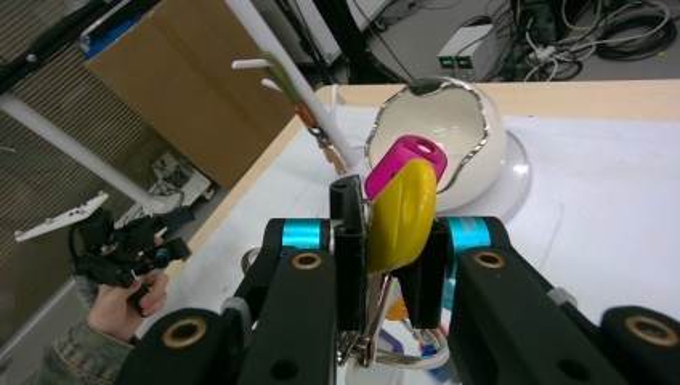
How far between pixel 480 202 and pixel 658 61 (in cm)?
125.8

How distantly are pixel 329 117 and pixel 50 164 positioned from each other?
2381 mm

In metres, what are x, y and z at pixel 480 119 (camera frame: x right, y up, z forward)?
(0.124, 0.064, 0.307)

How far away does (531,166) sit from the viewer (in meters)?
0.36

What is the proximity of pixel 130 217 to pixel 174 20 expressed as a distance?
3.998ft

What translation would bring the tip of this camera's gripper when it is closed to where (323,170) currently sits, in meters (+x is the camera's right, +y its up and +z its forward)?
(-0.035, 0.039, 0.429)

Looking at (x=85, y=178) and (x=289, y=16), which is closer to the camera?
(x=289, y=16)

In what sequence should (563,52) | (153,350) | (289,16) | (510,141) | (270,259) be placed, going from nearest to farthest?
(153,350), (270,259), (510,141), (289,16), (563,52)

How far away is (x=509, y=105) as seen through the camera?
45.2 cm

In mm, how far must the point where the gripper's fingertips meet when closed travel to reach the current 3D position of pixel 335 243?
32

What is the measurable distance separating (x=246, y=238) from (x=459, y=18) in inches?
76.34

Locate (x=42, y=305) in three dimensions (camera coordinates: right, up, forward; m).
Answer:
(-1.930, -0.739, 2.245)

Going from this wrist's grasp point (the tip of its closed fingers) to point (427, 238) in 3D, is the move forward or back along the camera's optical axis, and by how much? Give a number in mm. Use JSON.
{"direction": "back", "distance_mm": 27}

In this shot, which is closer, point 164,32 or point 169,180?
point 164,32

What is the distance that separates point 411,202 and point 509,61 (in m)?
1.61

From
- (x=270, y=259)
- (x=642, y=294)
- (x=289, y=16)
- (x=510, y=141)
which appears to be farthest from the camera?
(x=289, y=16)

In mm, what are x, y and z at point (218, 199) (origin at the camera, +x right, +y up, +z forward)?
(-684, -45, 1969)

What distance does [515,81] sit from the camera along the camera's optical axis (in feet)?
4.43

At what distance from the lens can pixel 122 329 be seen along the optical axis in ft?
1.42

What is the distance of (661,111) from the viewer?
1.127ft

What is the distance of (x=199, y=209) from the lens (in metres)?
2.02

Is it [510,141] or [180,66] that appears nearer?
[510,141]

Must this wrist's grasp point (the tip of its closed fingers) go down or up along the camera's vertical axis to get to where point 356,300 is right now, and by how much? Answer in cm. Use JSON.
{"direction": "down", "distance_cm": 2.0}

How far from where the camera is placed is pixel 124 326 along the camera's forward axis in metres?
0.43

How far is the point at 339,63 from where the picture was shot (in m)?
2.09

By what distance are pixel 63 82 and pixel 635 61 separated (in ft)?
9.12

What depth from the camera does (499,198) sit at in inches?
13.28
